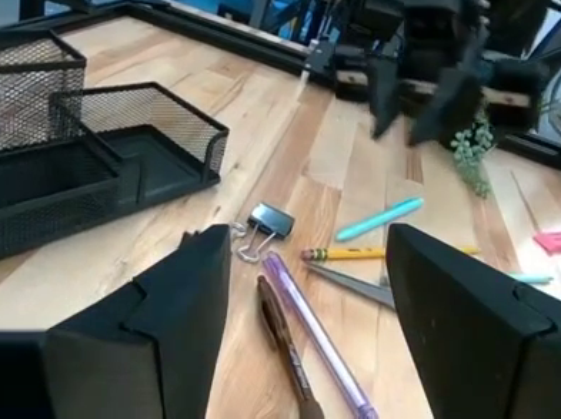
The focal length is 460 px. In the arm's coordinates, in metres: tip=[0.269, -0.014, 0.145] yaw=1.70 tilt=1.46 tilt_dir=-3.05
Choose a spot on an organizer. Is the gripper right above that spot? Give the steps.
Organizer: at (24, 156)
Going straight down, the gripper lands: below the image
Offset right in the image ≈ -0.151 m
Offset up in the image ≈ 0.197 m
Image right, in the arm's axes = (cos(yaw), sin(yaw)) = (cos(1.70), sin(1.70)) = (-0.129, 0.992)
Image up, in the arm's axes = (-sin(yaw), cos(yaw)) = (-0.992, -0.129)
Move = offset right · image right + offset up · image up = -0.151 · (-0.129, 0.992) + 0.197 · (-0.992, -0.129) = (-0.176, -0.175) m
Goal = tip + move = (0.269, -0.014) + (-0.176, -0.175) = (0.093, -0.189) m
Distance to move = √((-0.176)² + (-0.175)²) = 0.248 m
Lined up (within 0.02 m)? 0.248 ≥ 0.02, so no
